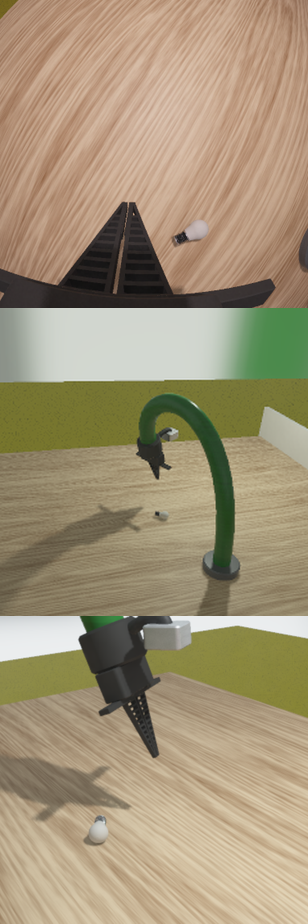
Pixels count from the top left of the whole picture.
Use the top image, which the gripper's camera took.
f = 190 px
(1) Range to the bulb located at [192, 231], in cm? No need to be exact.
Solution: About 19 centimeters
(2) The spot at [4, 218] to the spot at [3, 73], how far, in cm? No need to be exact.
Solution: About 23 centimeters
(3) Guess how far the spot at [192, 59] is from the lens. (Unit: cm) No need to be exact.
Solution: About 23 centimeters
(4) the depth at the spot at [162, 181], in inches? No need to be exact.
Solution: About 8 inches
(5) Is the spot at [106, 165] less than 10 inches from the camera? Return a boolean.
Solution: True
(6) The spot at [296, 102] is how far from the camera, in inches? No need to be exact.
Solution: About 9 inches
